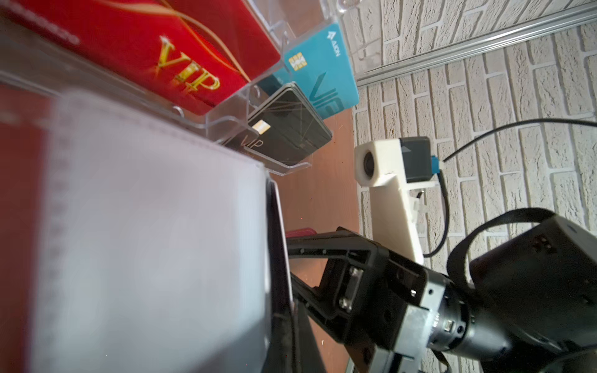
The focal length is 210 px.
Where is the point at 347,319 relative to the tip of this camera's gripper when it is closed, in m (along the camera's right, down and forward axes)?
(0.037, 0.025, 0.042)

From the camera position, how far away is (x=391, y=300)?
0.128m

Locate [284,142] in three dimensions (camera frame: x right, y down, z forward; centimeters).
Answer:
(-0.6, -3.5, 15.0)

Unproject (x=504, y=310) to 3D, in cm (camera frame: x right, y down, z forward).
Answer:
(13.9, 7.1, 13.6)

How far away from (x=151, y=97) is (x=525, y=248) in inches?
9.09

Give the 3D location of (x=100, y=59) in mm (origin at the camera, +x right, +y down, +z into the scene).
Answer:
(-66, -44, 72)

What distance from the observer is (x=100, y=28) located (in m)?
0.064

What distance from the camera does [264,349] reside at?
101mm

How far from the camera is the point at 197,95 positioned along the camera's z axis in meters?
0.098

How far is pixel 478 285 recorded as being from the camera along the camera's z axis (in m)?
0.151

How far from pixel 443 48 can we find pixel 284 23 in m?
0.783

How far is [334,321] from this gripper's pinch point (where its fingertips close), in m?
0.061

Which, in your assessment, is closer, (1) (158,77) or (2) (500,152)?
(1) (158,77)

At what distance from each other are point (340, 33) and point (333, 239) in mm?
114

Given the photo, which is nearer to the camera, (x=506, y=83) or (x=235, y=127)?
(x=235, y=127)

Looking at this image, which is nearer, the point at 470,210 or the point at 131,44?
the point at 131,44

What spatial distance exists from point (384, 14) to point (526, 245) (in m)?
0.597

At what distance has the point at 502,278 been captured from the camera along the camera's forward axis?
139 millimetres

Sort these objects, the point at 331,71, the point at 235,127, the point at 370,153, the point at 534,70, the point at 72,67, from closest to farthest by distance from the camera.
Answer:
1. the point at 72,67
2. the point at 235,127
3. the point at 331,71
4. the point at 370,153
5. the point at 534,70

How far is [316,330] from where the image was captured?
10.11 inches

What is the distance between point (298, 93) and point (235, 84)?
0.034 metres

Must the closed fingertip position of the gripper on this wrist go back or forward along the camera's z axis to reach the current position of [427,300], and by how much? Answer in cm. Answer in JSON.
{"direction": "forward", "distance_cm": 2.4}

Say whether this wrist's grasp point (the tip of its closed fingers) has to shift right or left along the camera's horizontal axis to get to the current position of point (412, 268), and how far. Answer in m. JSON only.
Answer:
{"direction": "right", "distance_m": 0.079}

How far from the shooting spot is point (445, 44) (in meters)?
0.625

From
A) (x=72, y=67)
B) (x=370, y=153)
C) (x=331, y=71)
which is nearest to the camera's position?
(x=72, y=67)

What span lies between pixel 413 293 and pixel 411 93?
743mm

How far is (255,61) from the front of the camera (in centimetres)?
9.1
